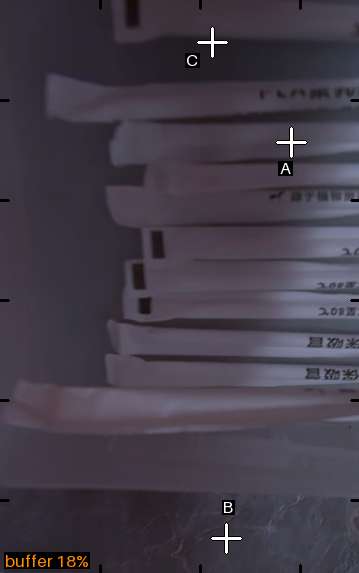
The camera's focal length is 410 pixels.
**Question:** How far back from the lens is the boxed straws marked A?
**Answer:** 0.17 m

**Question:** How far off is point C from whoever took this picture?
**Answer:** 0.17 m

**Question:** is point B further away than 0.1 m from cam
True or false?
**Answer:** true

